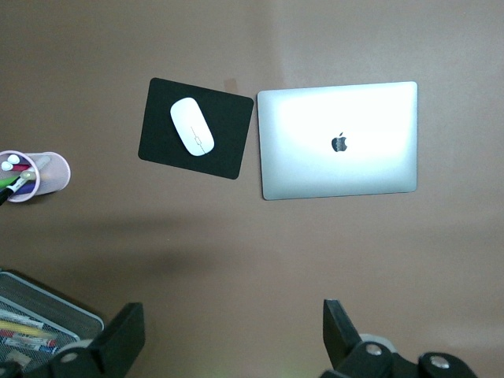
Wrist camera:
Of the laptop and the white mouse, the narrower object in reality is the white mouse.
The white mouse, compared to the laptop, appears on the left side in the image.
